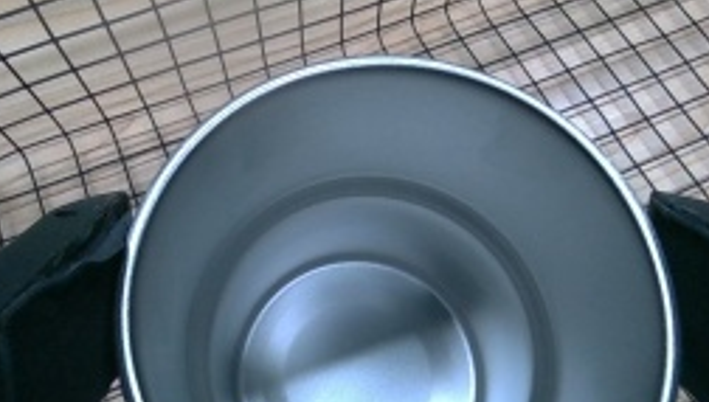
- Along the viewing direction, how far away is the steel cup @ column 392, row 316? In inches, please.
- 4.8 inches
- Along the viewing direction, how far away is the surface at column 471, row 153? In inches, please.
- 3.9 inches
- Along the viewing direction, how far away is the surface at column 294, row 150? In inches, please.
- 3.8 inches
